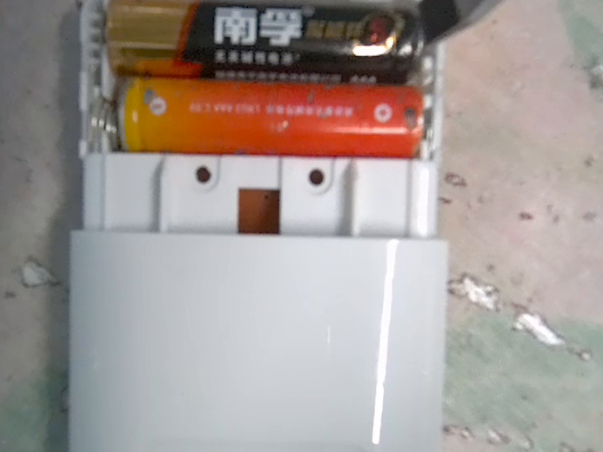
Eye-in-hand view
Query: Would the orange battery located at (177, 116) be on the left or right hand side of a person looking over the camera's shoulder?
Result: left
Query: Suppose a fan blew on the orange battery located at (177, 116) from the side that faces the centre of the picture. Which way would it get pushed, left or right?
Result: left
